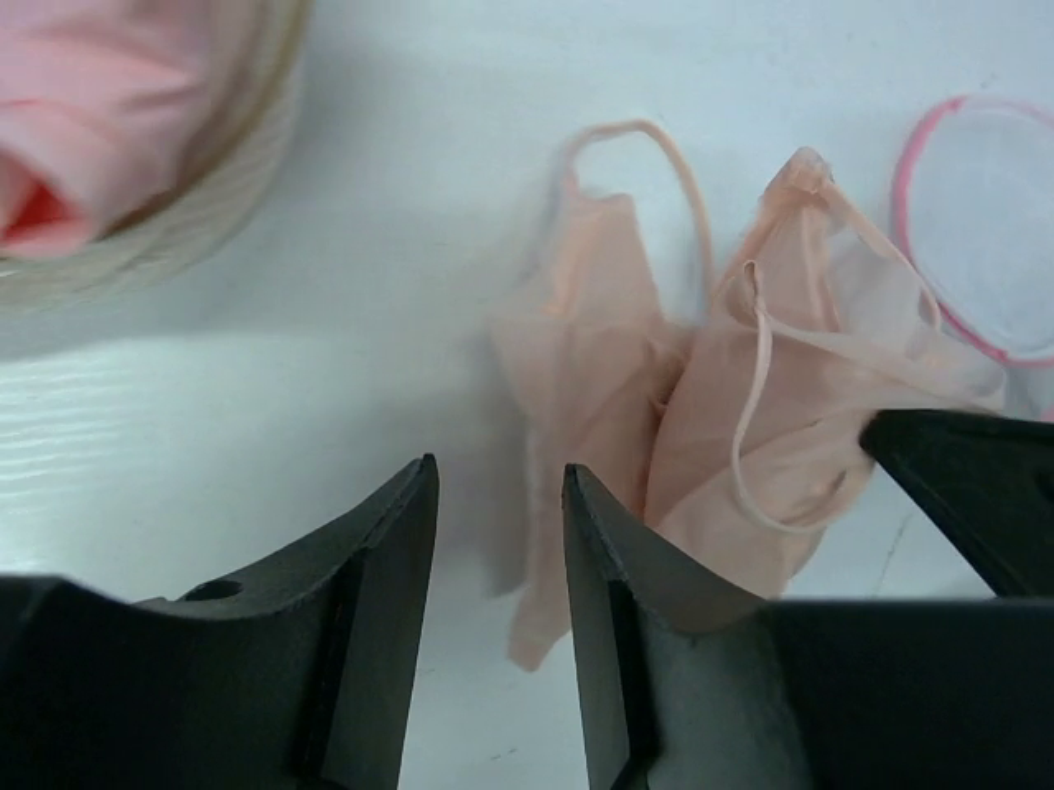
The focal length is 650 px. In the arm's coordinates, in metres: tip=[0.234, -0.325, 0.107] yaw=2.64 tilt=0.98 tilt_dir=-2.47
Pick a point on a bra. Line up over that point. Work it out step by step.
Bra: pixel (758, 428)
Going straight down, the gripper lands at: (378, 446)
Offset right in the picture: about 0.067 m
Offset up in the picture: about 0.011 m
Picture right, in the arm's axes = (cos(yaw), sin(yaw)) = (cos(2.64), sin(2.64)) = (-0.877, 0.481)
Picture up, in the arm's axes = (-sin(yaw), cos(yaw)) = (-0.481, -0.877)
Move = offset right * picture right + offset up * picture up = 0.067 * (-0.877, 0.481) + 0.011 * (-0.481, -0.877) = (-0.064, 0.023) m
Target = tip + move = (0.234, -0.325) + (-0.064, 0.023) = (0.170, -0.302) m
Length of the move = sqrt((-0.064)^2 + 0.023^2) = 0.068 m
Lined up before moving (within 0.02 m)? 0.068 >= 0.02, so no
